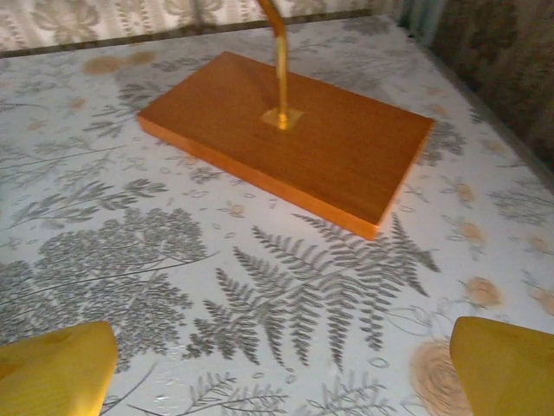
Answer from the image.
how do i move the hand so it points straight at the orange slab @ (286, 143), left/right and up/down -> 0.2 inches to the right; 0.3 inches up
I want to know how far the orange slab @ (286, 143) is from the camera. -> 10.0 inches
